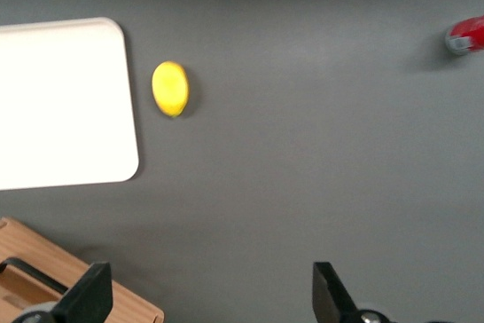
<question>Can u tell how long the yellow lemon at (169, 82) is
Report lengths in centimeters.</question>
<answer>I'd put the yellow lemon at (169, 82) at 8.4 centimeters.</answer>
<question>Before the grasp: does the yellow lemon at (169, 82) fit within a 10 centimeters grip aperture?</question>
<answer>yes</answer>
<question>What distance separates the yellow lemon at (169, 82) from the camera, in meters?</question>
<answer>It's roughly 0.530 meters from the lens.</answer>
